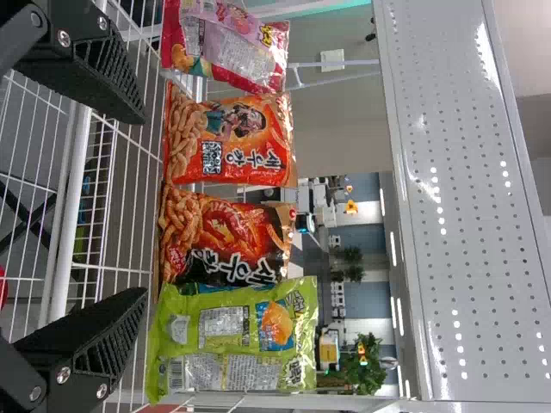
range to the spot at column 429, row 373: 0.451 metres
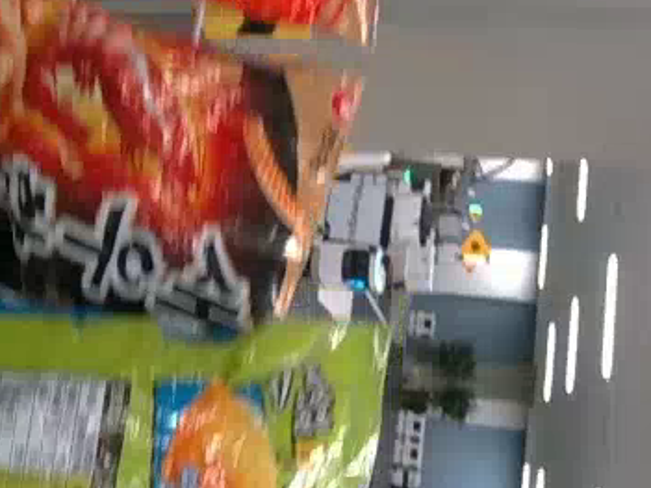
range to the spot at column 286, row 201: 0.312 metres
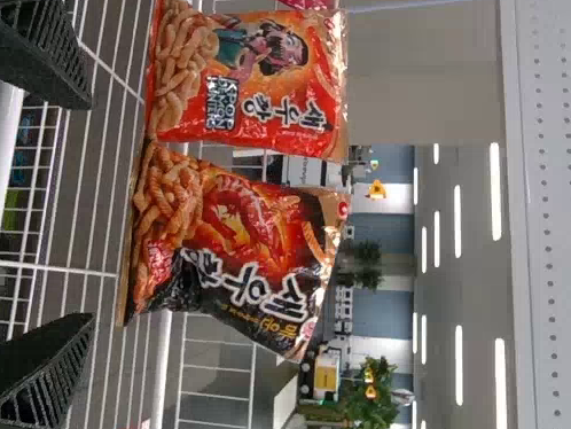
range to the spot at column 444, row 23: 1.533 metres
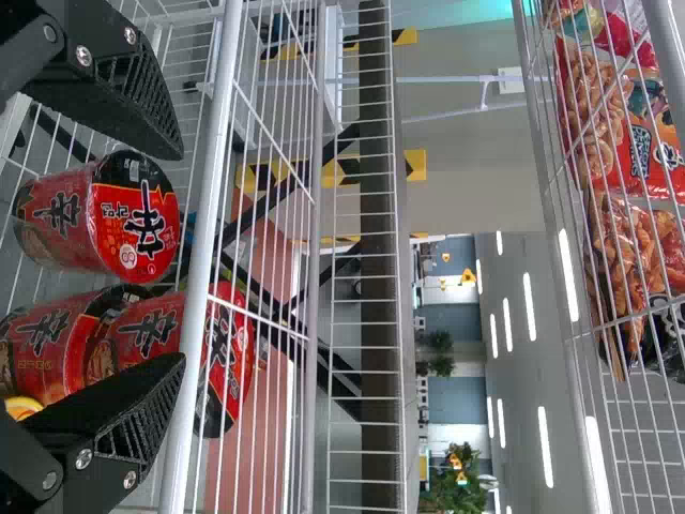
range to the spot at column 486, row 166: 1.580 metres
